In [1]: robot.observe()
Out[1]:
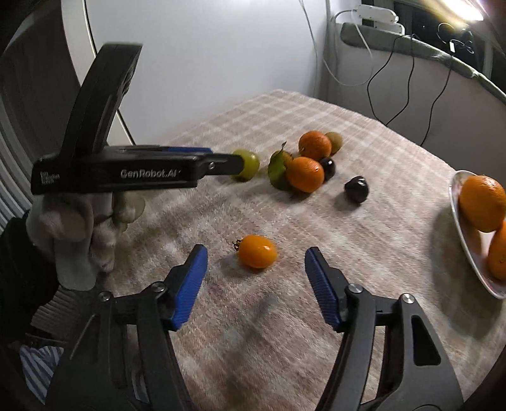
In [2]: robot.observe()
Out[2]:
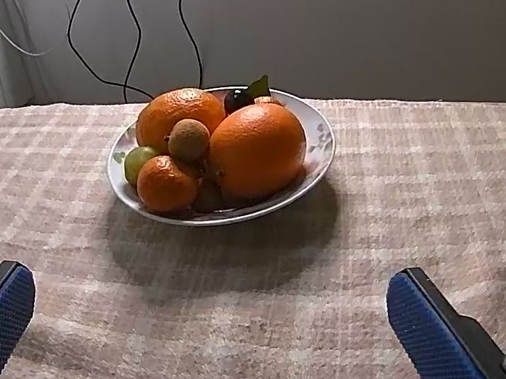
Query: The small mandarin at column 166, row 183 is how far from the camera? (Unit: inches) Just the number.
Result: 10.6
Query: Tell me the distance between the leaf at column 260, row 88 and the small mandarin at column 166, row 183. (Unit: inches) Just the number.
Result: 5.7
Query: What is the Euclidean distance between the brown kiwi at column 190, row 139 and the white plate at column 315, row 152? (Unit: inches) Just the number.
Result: 4.0
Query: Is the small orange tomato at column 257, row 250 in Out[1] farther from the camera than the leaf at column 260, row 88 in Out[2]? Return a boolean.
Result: false
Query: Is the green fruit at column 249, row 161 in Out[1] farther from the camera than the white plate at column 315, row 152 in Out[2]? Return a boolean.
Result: false
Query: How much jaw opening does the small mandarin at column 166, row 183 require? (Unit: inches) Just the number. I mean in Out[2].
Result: 1.6
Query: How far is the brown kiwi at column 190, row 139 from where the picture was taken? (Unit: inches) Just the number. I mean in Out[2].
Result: 11.3
